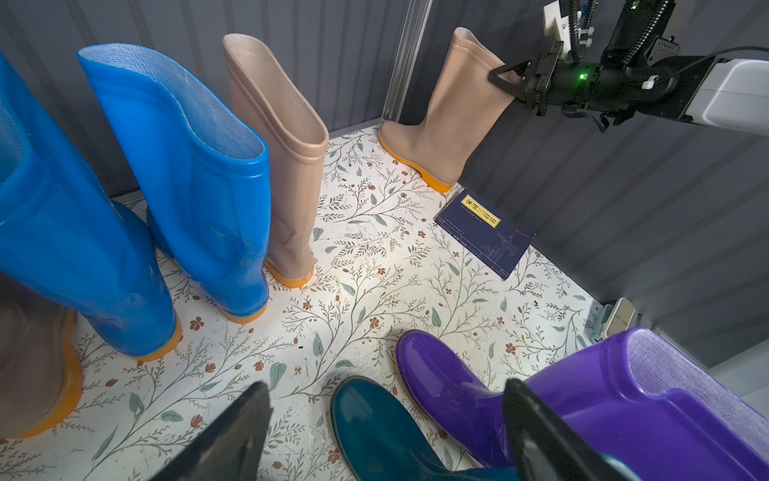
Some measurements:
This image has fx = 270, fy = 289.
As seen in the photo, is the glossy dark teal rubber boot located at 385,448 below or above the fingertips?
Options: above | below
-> below
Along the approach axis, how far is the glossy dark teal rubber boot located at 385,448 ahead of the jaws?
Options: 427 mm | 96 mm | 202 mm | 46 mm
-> 96 mm
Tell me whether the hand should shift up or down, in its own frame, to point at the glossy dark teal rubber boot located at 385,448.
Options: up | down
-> down
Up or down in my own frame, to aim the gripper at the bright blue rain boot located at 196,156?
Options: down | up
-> up
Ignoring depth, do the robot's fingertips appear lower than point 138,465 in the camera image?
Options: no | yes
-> no
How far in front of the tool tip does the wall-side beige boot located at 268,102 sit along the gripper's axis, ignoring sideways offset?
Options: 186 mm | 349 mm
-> 186 mm
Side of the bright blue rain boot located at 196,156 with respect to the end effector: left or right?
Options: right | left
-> left
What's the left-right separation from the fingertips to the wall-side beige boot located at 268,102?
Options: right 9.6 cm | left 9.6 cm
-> left 9.6 cm
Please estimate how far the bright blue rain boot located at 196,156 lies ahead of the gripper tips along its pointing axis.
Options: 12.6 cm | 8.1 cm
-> 12.6 cm
